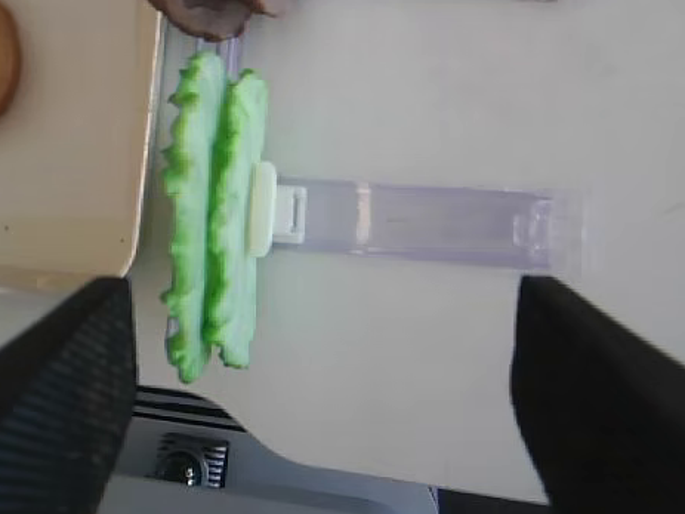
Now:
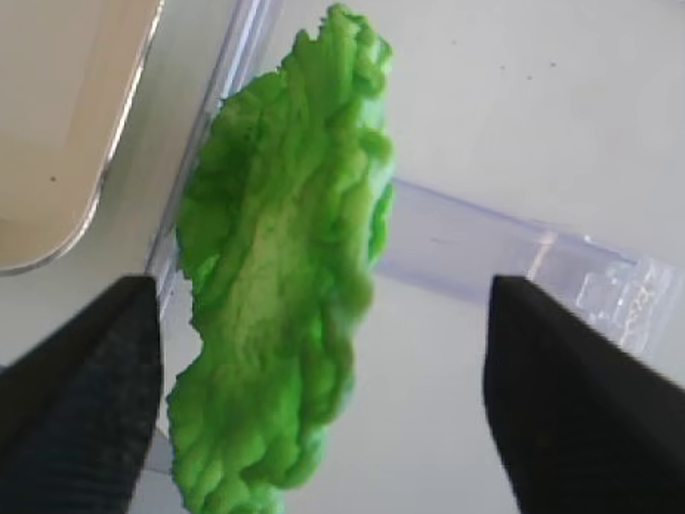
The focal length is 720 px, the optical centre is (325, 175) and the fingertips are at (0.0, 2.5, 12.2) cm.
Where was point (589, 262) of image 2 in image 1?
[514, 207]
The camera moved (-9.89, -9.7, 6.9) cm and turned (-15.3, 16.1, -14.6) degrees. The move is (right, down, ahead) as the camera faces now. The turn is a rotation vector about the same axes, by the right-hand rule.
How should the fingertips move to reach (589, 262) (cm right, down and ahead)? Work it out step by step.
In image 1: (514, 207)
Lens distortion: small
With the camera's turn undone = (514, 207) rotated by (15.3, -16.1, 14.6) degrees = (321, 36)
Shift in x = 321 - 589 = -268 px
Pixels from centre = 321 - 325 = -4 px
Depth = (focal length × move right - pixels from centre × move ahead) / shift = (720 × (-9.89) - (-4) × 6.9) / (-268) = (-7120.8 - (-27.6)) / (-268) = -7093.2 / (-268) = 26.5 cm
Right of the camera = (x - centre x) × depth / focal length = (589 - 325) × 26.5 / 720 = 9.7 cm
Down from the camera = (y - centre y) × depth / focal length = (262 - 175) × 26.5 / 720 = 3.2 cm
Offset = (right, down, depth) - fingertips = (9.7, 3.2, 26.5) - (0.0, 2.5, 12.2) = (9.7, 0.7, 14.3) cm
Between the fingers? no
